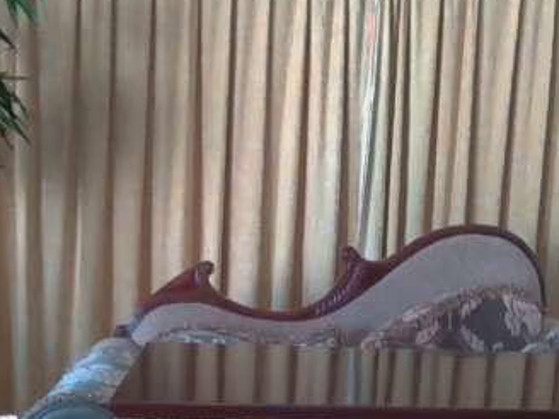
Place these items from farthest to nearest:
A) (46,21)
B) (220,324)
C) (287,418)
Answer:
(46,21)
(220,324)
(287,418)

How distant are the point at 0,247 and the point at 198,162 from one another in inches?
38.79

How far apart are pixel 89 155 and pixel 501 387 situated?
2372 millimetres

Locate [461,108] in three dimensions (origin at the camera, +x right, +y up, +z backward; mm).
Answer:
(856, 471, -3274)

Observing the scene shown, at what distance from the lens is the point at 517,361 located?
4.427 ft

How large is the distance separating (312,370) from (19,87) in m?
2.324

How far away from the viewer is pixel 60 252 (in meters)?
3.069

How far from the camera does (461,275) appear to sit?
8.551 ft

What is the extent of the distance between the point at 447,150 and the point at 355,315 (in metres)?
1.086

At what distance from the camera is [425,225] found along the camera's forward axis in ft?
10.607

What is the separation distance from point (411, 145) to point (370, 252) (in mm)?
546

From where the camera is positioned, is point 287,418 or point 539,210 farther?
point 539,210

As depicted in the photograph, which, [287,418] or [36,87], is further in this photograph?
[36,87]

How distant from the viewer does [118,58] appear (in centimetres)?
310.2

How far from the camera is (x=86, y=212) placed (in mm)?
3093

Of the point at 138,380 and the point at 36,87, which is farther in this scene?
the point at 36,87

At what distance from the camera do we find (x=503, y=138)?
129.50 inches

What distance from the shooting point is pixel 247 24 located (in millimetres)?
3156

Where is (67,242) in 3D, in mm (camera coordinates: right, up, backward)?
(-980, -156, -3087)

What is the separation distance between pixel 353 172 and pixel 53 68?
1431mm

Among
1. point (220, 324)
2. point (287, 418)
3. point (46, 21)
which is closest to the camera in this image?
point (287, 418)

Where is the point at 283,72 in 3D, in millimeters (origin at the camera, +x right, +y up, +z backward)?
(17, 616, -3168)

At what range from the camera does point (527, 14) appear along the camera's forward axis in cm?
331.0
